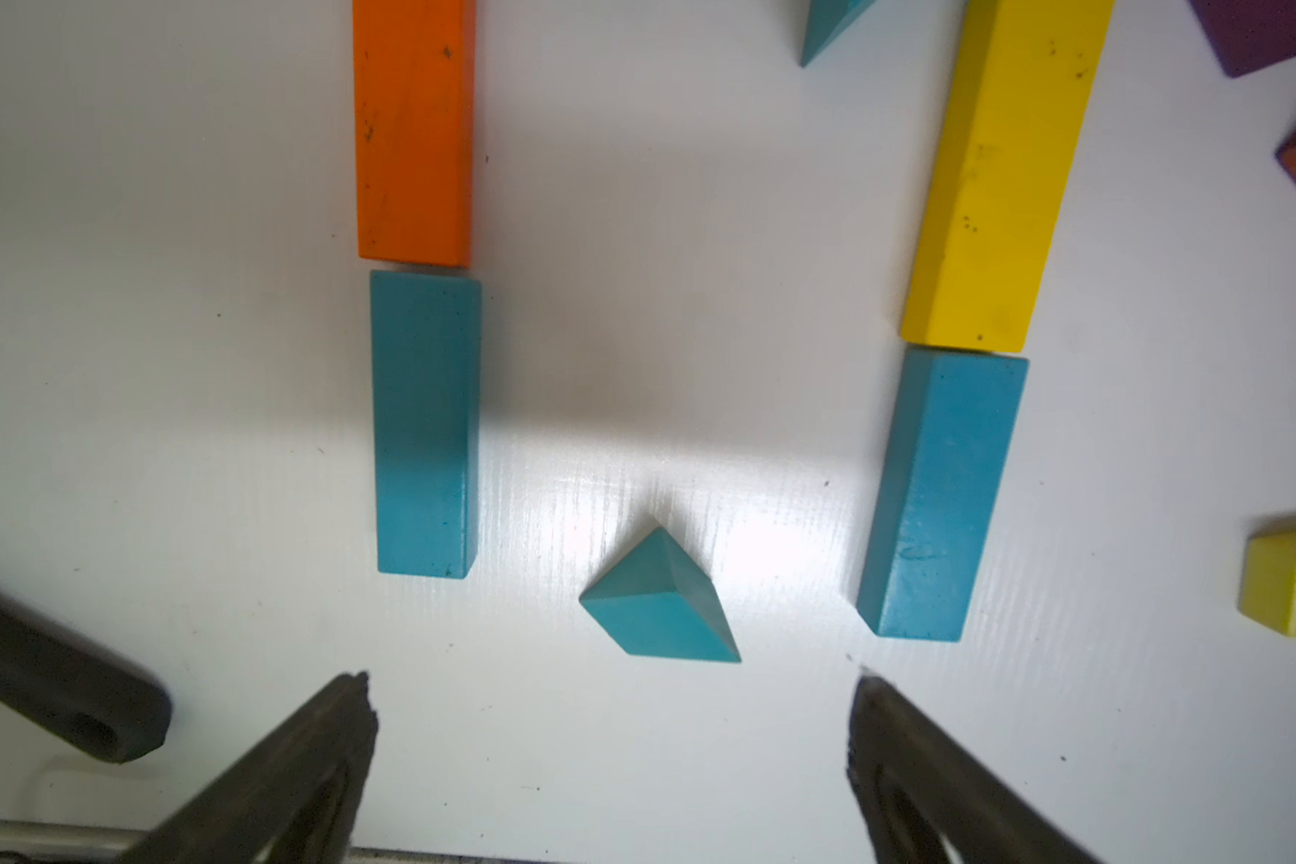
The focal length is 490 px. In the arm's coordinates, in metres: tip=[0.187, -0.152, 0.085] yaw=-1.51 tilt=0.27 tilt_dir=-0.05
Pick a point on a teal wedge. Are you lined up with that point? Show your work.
Teal wedge: pixel (657, 603)
Where the gripper would land: (603, 531)
Gap right in the image ≈ 0.015 m
Gap up in the image ≈ -0.008 m
Image right, in the arm's axes = (cos(yaw), sin(yaw)) = (cos(-1.51), sin(-1.51)) = (0.061, -0.998)
Image up, in the arm's axes = (-sin(yaw), cos(yaw)) = (0.998, 0.061)
Move = gap right × image right + gap up × image up = 0.015 × (0.061, -0.998) + (-0.008) × (0.998, 0.061) = (-0.007, -0.015) m
New position = tip + move = (0.187, -0.152) + (-0.007, -0.015) = (0.180, -0.167) m
Distance to move = √((-0.007)² + (-0.015)²) = 0.017 m
Lined up (within 0.02 m)? 0.017 < 0.02, so yes
